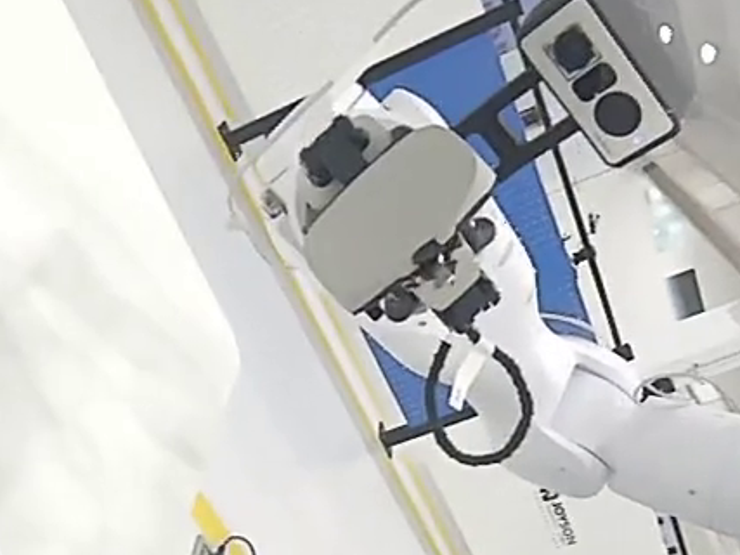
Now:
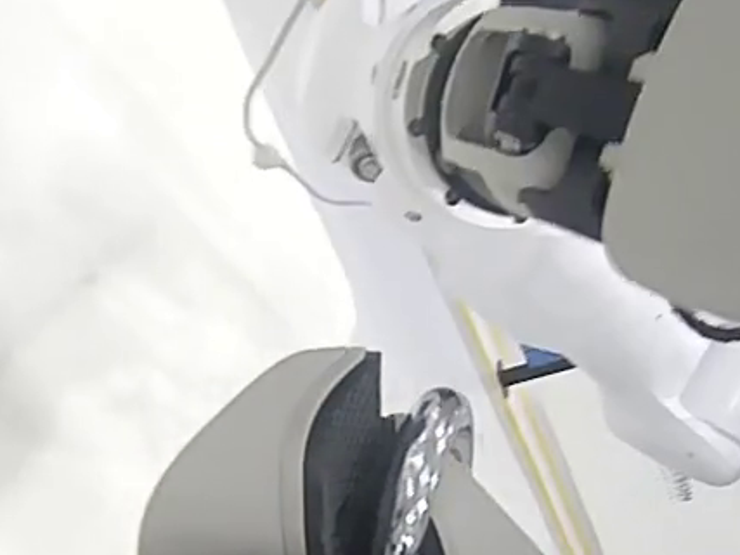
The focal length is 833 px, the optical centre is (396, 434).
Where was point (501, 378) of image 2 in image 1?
[384, 439]
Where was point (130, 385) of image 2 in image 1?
[34, 403]
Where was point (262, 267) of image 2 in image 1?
[150, 307]
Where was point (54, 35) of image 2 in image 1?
out of view
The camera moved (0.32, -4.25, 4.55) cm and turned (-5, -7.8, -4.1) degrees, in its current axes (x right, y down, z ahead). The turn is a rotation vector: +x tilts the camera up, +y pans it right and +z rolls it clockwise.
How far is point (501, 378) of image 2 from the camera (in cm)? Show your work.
Match in image 1: (384, 439)
Lens distortion: small
With the camera's turn undone = (384, 439) rotated by (5, 7.8, 4.1) degrees = (500, 369)
Disparity in y = 369 − 378 = -9 px, too small to triangulate
Depth by eye ≈ 395.5 cm
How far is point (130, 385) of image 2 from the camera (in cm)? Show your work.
Match in image 1: (34, 403)
Lens distortion: small
With the camera's turn undone = (34, 403) rotated by (5, 7.8, 4.1) degrees = (165, 312)
Disparity in y = 312 − 385 = -73 px
Pixels from centre = 312 − 434 = -122 px
Depth = (focal length × move down − pixels from centre × move ahead) ÷ disparity = (833 × (-4.25) − (-122) × 4.55) ÷ (-73) = (-3540.25 − (-555.1)) ÷ (-73) = -2985.15 ÷ (-73) = 40.9 cm
